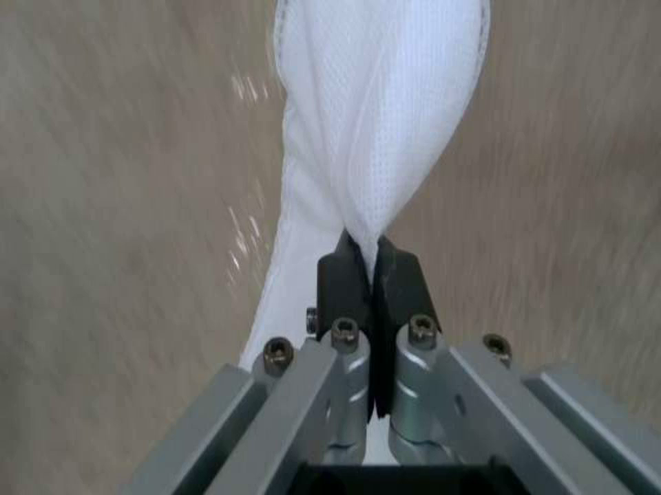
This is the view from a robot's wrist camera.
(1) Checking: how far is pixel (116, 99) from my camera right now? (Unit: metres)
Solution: 0.307 metres.
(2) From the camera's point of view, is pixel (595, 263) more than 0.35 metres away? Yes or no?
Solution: No.
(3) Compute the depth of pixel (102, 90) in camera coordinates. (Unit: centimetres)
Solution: 31.2 centimetres.
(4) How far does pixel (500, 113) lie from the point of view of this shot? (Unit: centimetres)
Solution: 21.6 centimetres.
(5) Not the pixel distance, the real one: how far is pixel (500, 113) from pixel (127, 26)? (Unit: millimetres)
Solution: 327 millimetres.
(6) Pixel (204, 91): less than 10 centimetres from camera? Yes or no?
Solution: No.
